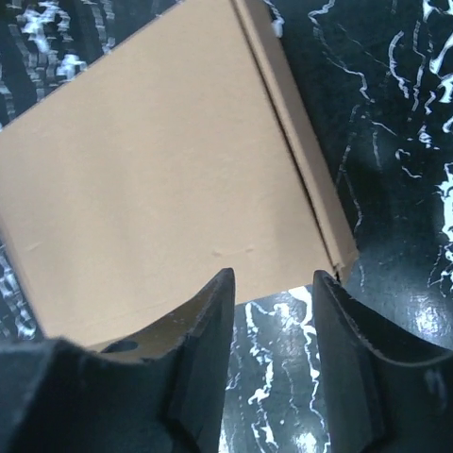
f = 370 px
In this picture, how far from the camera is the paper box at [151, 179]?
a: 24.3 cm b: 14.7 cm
a
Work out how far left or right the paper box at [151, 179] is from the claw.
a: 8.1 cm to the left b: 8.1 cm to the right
a
